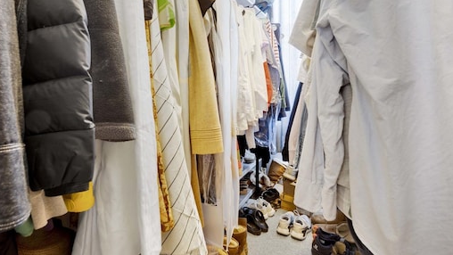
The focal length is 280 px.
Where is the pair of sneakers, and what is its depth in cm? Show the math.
Position in the image: (294, 225)
Edge pixels: (279, 223), (310, 227)
Size in pixels = √((310 - 279)² + (227 - 223)²) = 31 px
Real size ≈ 19.8 cm
Depth = focal length × real size / size in pixels = 280 × 19.8 / 31 = 178.8 cm
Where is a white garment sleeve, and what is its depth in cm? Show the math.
Position in the image: (329, 111)
Edge pixels: (327, 27), (331, 219)
Size in pixels = √((331 - 327)² + (219 - 27)²) = 192 px
Real size ≈ 53.2 cm
Depth = focal length × real size / size in pixels = 280 × 53.2 / 192 = 77.6 cm
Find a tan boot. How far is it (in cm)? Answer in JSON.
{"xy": [242, 245], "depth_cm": 144.1}
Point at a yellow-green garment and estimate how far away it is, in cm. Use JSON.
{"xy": [202, 86], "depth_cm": 88.6}
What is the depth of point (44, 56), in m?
0.502
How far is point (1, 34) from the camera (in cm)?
45.5
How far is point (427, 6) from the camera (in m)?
0.642
